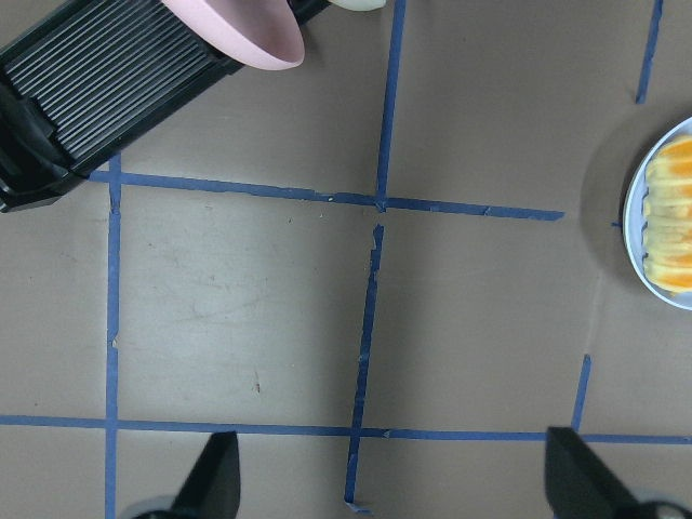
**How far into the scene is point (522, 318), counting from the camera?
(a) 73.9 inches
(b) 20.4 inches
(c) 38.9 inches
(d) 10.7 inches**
(b)

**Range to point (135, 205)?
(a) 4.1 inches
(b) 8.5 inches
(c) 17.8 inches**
(c)

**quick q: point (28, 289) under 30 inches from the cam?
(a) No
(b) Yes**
(b)

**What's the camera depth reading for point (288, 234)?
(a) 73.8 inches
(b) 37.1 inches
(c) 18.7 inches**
(c)

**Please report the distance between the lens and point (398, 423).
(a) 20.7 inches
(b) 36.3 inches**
(a)

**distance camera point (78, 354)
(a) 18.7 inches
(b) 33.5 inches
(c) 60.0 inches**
(a)

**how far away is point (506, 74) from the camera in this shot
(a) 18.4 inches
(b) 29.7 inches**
(a)

